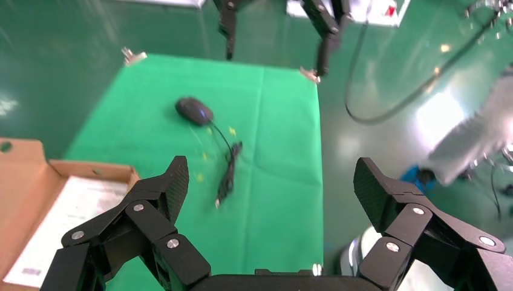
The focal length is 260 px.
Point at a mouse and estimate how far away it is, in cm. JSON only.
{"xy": [193, 110], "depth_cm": 64.1}
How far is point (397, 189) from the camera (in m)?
0.121
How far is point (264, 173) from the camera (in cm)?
58.0
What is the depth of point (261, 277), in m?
0.070
